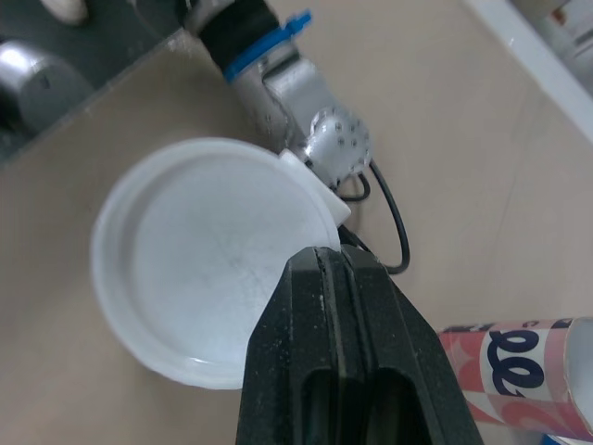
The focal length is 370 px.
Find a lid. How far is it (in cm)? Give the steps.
Location: (205, 297)
Edge pixels: (131, 351), (271, 153)
Size in the image = √((271 - 131)² + (351 - 153)²) = 242 px
Physical size ≈ 6.3 cm
Depth = focal length × physical size / size in the image = 370 × 6.3 / 242 = 9.6 cm
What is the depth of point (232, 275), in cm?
10.3
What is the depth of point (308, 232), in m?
0.103
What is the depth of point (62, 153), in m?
0.237
